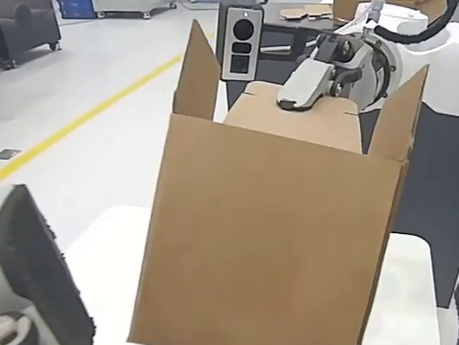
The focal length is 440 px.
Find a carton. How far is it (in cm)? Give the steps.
Location: (268, 245)
Edge pixels: (156, 187), (388, 236)
Apparent size = √((388 - 156)² + (236 - 187)²) = 237 px
Actual size ≈ 7.9 cm
Depth = focal length × actual size / apparent size = 440 × 7.9 / 237 = 14.7 cm
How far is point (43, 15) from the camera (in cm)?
434.0
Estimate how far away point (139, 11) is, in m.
5.90
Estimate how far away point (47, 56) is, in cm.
450.4
